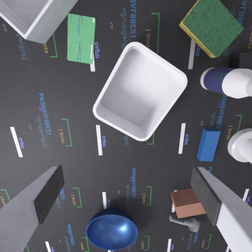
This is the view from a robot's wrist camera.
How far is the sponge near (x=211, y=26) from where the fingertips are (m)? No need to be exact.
0.34 m

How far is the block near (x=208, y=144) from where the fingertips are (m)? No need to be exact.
0.37 m

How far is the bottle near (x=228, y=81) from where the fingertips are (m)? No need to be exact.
0.26 m

